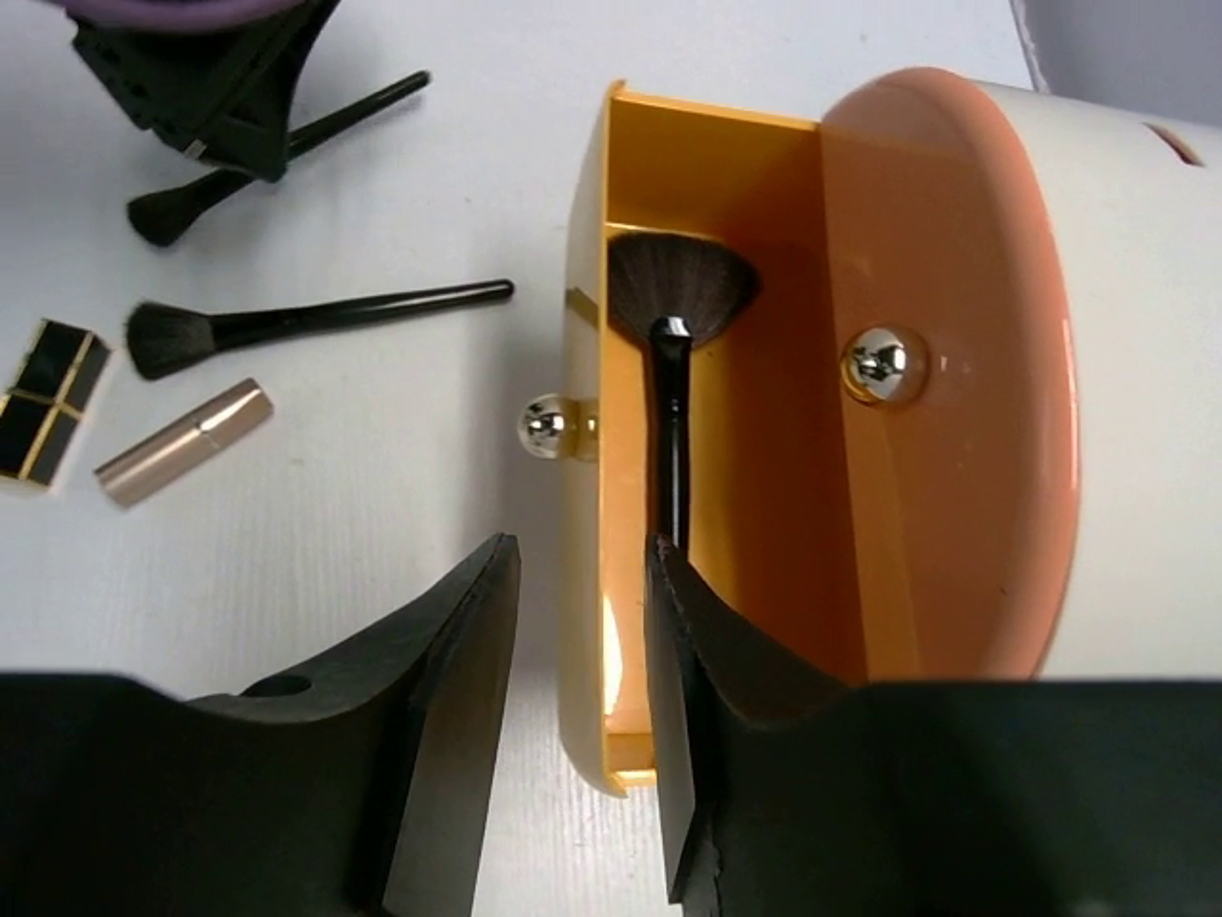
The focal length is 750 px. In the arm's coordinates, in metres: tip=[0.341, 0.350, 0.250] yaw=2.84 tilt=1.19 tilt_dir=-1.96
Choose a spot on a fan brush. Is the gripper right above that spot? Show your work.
Fan brush: pixel (678, 306)
Going straight down, the gripper lands at: (497, 637)
Offset right in the picture ≈ 0.056 m
Offset up in the picture ≈ 0.122 m
Picture right, in the arm's axes = (cos(yaw), sin(yaw)) = (cos(2.84), sin(2.84)) = (-0.955, 0.297)
Picture up, in the arm's axes = (-sin(yaw), cos(yaw)) = (-0.297, -0.955)
Move = offset right × picture right + offset up × picture up = 0.056 × (-0.955, 0.297) + 0.122 × (-0.297, -0.955) = (-0.090, -0.100) m
New position = tip + move = (0.341, 0.350) + (-0.090, -0.100) = (0.251, 0.250) m
Distance to move = √((-0.090)² + (-0.100)²) = 0.135 m
Lined up (within 0.02 m)? 0.135 ≥ 0.02, so no
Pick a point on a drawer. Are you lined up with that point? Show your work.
Drawer: pixel (764, 535)
Going straight down, the gripper lands at: (497, 637)
Offset right in the picture ≈ 0.096 m
Offset up in the picture ≈ 0.035 m
Picture right, in the arm's axes = (cos(yaw), sin(yaw)) = (cos(2.84), sin(2.84)) = (-0.955, 0.297)
Picture up, in the arm's axes = (-sin(yaw), cos(yaw)) = (-0.297, -0.955)
Move = offset right × picture right + offset up × picture up = 0.096 × (-0.955, 0.297) + 0.035 × (-0.297, -0.955) = (-0.102, -0.005) m
New position = tip + move = (0.341, 0.350) + (-0.102, -0.005) = (0.239, 0.345) m
Distance to move = √((-0.102)² + (-0.005)²) = 0.102 m
Lined up (within 0.02 m)? 0.102 ≥ 0.02, so no
